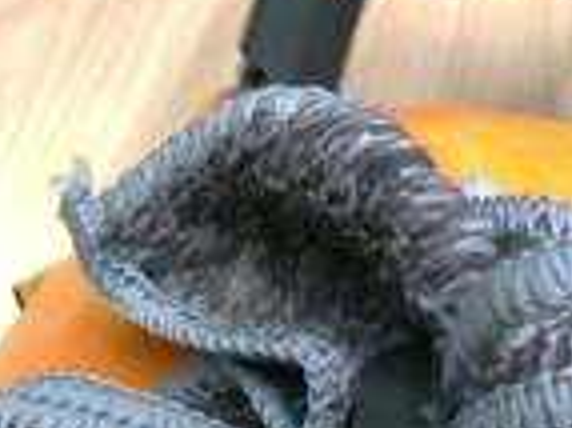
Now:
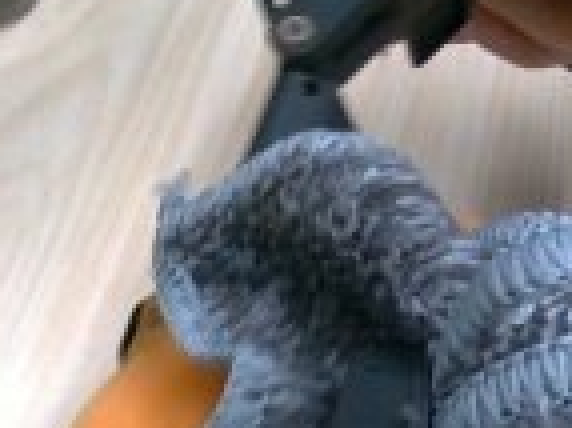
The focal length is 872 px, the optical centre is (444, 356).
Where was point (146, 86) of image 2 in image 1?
[105, 14]
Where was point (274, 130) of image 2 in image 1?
moved
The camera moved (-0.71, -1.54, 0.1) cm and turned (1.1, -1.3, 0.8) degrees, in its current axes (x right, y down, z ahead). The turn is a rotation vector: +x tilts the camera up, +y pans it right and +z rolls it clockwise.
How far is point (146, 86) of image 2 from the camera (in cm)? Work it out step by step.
Match in image 1: (105, 14)
Lens distortion: small
With the camera's turn undone = (105, 14) rotated by (-1.1, 1.3, -0.8) degrees = (125, 41)
Shift in y = 41 - 86 = -45 px
Pixels from centre = 41 - 356 = -315 px
Depth = (focal length * move down - pixels from centre * move ahead) / shift = (872 * (-1.54) - (-315) * 0.1) / (-45) = (-1342.88 - (-31.5)) / (-45) = -1311.38 / (-45) = 29.1 cm
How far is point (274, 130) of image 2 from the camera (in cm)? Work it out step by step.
Match in image 1: it moved, so can't triangulate
Depth ≈ 14.1 cm
